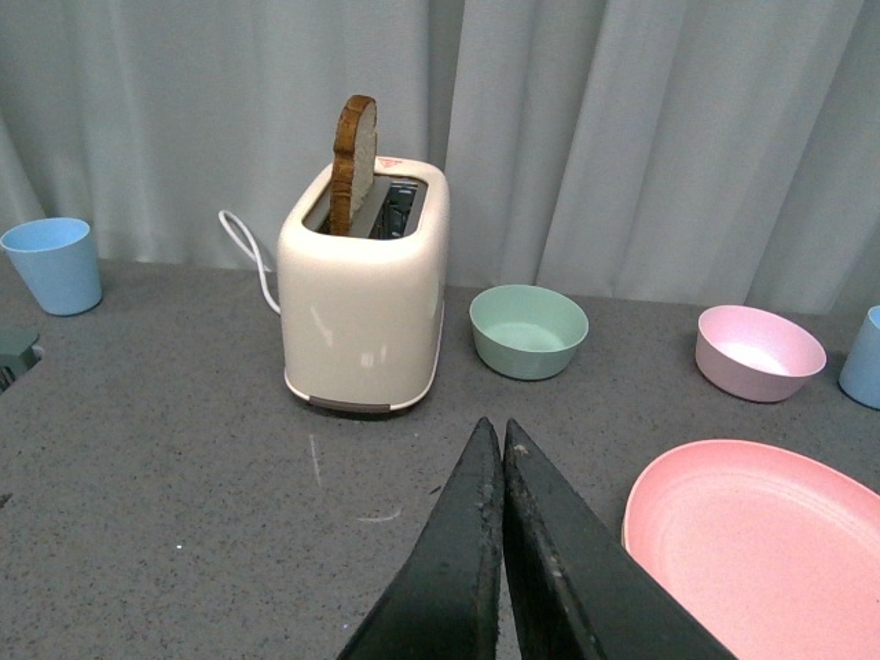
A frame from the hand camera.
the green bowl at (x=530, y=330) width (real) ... 4.6 inches
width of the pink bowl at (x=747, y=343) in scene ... 4.4 inches
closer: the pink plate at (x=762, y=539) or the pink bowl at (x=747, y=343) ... the pink plate
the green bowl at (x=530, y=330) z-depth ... 23.8 inches
